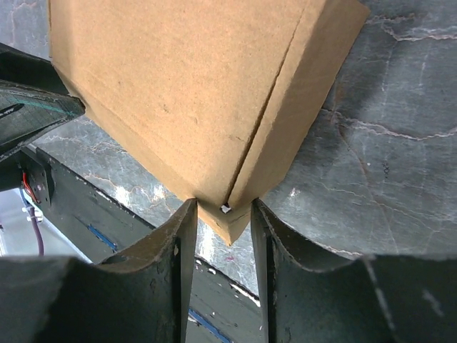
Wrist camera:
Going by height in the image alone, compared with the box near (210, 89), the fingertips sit lower.
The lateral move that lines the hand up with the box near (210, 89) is 0.4 centimeters to the left.
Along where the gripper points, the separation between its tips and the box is 1.8 centimeters.
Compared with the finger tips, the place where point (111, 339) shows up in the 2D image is lower.
